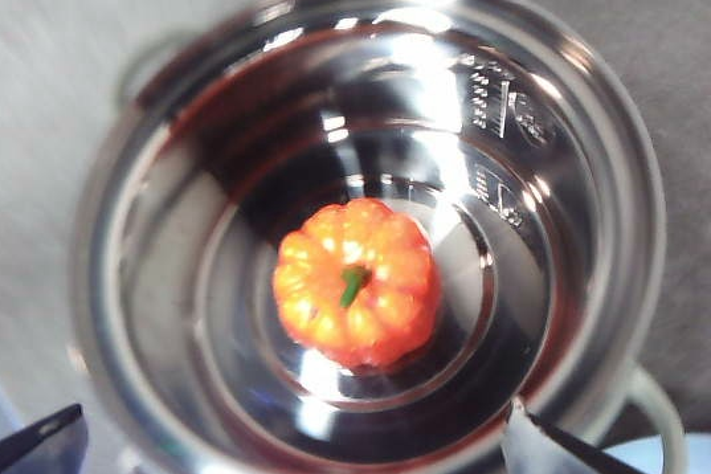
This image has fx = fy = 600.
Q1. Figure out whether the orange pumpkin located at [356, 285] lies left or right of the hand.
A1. For the orange pumpkin located at [356, 285], it's right.

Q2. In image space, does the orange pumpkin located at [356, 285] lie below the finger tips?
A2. No.

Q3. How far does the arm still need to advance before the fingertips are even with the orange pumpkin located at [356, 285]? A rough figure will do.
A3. 13 cm in the pointing direction.

